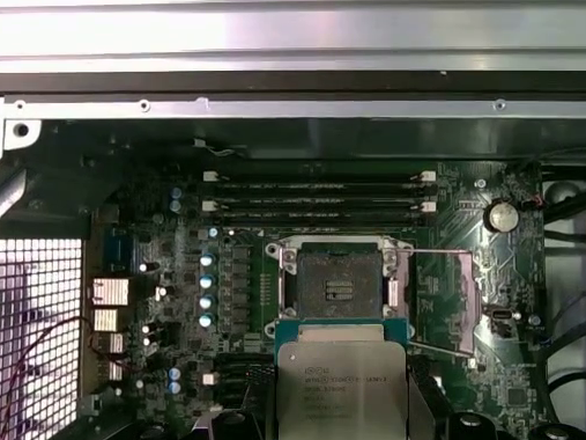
Please determine how far apart the surface at column 477, row 16 and the cpu cover at column 473, row 305 are. Answer in meters. Digits only.
0.213

Please determine how far apart the surface at column 281, row 373 and the surface at column 469, row 152 are. Answer in meters. Digits only.
0.210

Depth to the surface at column 380, row 143, please. Answer in meters. Digits only.
0.276

What's the depth of the cpu cover at column 473, row 305 in this frame? Answer in meters. Digits only.
0.313

Now find how far the surface at column 380, row 143 is from the surface at column 454, row 177. Answer in meters. Digits only.
0.075

distance from camera to the surface at column 469, row 152? Answer in meters. Digits only.
0.297

